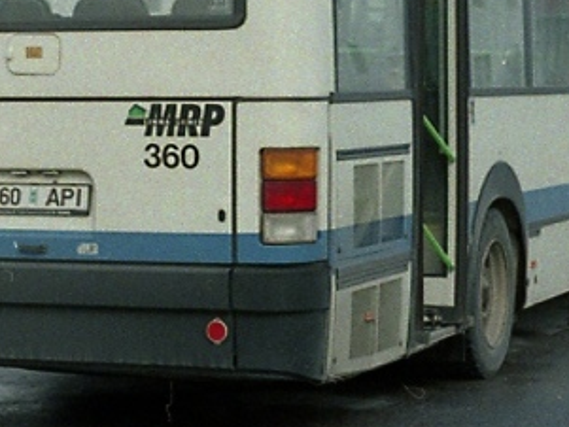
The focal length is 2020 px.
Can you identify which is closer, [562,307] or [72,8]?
[72,8]

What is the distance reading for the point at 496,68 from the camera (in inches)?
447

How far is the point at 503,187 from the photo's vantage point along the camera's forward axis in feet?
37.6

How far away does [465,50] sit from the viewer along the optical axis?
10.8 m

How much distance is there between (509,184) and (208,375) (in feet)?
10.6

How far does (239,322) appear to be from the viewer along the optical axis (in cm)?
883

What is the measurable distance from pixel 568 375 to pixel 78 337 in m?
3.75

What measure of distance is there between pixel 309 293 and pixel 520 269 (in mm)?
3466

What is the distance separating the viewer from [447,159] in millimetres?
10620

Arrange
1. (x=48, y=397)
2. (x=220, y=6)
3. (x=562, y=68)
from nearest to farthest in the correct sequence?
(x=220, y=6), (x=48, y=397), (x=562, y=68)

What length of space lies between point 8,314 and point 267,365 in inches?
48.5

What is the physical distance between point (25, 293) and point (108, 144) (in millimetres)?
765

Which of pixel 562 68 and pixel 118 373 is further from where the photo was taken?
pixel 562 68

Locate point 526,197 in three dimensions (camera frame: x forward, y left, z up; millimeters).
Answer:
(11952, -1423, 96)

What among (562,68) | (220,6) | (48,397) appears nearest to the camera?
(220,6)

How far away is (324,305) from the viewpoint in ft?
29.2

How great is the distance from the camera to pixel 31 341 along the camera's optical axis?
913cm

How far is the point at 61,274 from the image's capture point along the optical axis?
9022 millimetres

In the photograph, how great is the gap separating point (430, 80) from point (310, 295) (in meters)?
2.10

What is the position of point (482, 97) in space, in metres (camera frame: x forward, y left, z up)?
(11.08, -1.09, 0.64)

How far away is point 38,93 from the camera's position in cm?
915

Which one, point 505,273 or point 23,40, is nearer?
point 23,40

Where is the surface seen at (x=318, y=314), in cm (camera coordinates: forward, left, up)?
(890, -15, -44)
